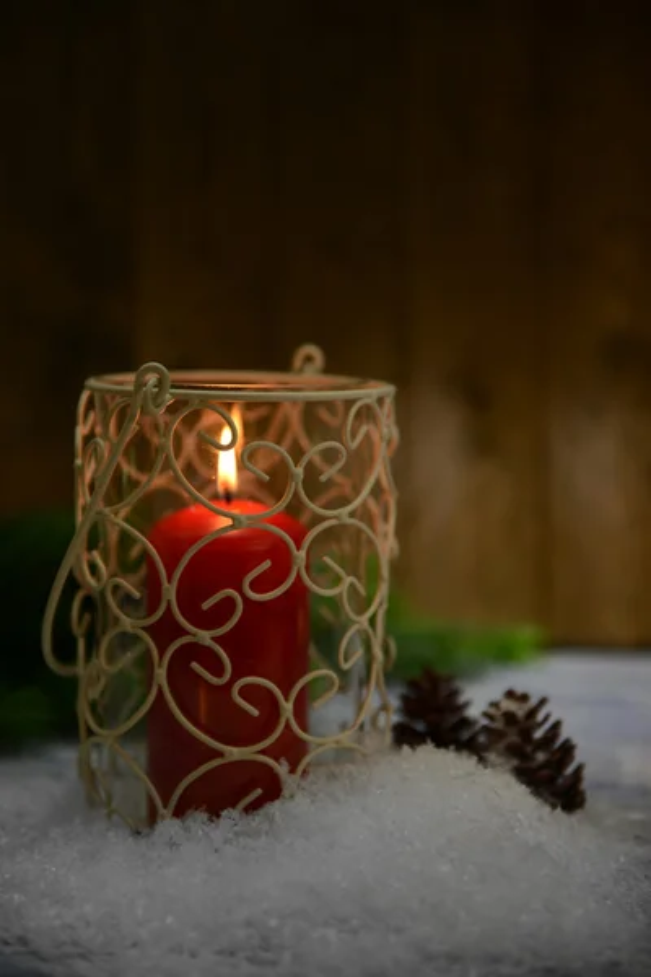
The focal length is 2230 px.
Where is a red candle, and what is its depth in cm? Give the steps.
Location: (243, 645)
Opposite edges: (217, 814), (227, 440)
Apparent size = √((227 − 217)² + (814 − 440)²) = 374 px
Real size ≈ 13.1 cm
Distance from the camera = focal length × real size / apparent size = 2230 × 13.1 / 374 = 78.1 cm
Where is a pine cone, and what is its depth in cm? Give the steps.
Location: (534, 749)
Opposite edges: (495, 702), (580, 808)
Apparent size = √((580 − 495)² + (808 − 702)²) = 136 px
Real size ≈ 5.0 cm
Distance from the camera = focal length × real size / apparent size = 2230 × 5.0 / 136 = 82.0 cm
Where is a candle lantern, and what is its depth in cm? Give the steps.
Location: (227, 582)
Opposite edges: (191, 810), (259, 373)
Apparent size = √((259 − 191)² + (810 − 373)²) = 442 px
Real size ≈ 15.8 cm
Distance from the camera = focal length × real size / apparent size = 2230 × 15.8 / 442 = 79.7 cm
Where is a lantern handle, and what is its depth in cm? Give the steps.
Location: (139, 403)
Opposite edges: (44, 657), (155, 363)
Apparent size = √((155 − 44)² + (657 − 363)²) = 314 px
Real size ≈ 10.7 cm
Distance from the camera = focal length × real size / apparent size = 2230 × 10.7 / 314 = 76.0 cm
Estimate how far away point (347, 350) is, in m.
1.06
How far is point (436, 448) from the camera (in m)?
1.08
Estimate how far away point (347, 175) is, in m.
1.05
